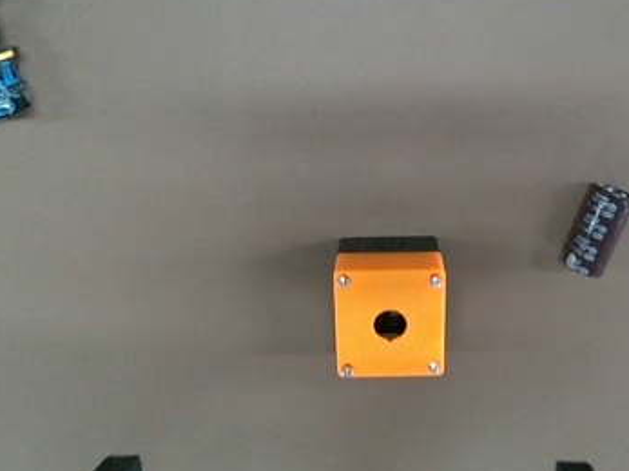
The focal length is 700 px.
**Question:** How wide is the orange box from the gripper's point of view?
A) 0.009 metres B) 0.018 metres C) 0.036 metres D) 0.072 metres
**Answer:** D)

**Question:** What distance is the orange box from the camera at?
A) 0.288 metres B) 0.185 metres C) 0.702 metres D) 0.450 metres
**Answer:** D)

